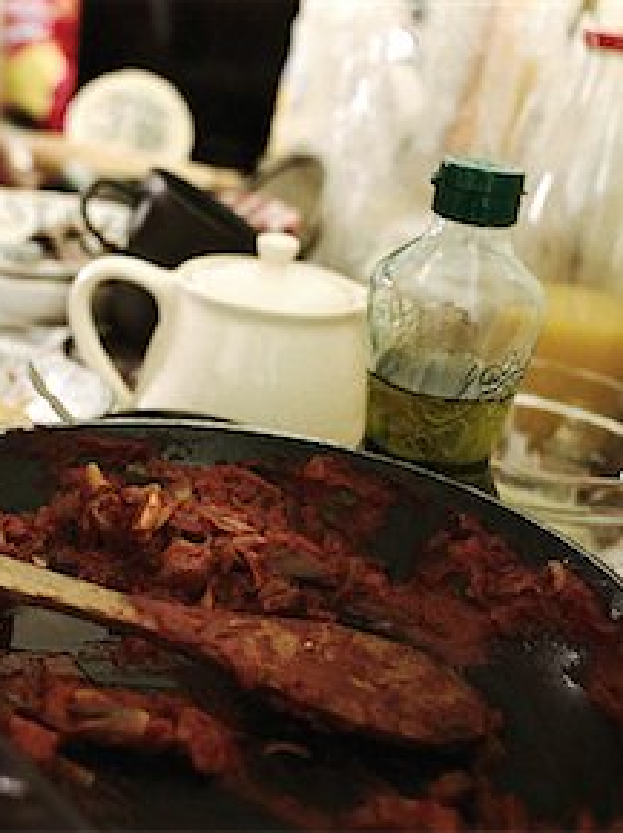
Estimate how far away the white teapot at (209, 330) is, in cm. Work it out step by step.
Opposite edges: (68, 294), (368, 349)
Real size ≈ 18.2 cm
Size in the image = √((368 − 68)² + (349 − 294)²) = 305 px
Focal length ≈ 1370 px
Depth = focal length × real size ÷ size in the image = 1370 × 18.2 ÷ 305 = 81.8 cm
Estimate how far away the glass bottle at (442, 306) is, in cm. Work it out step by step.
Opposite edges: (492, 166), (410, 463)
Real size ≈ 16.6 cm
Size in the image = √((492 − 410)² + (463 − 166)²) = 308 px
Depth = focal length × real size ÷ size in the image = 1370 × 16.6 ÷ 308 = 73.8 cm
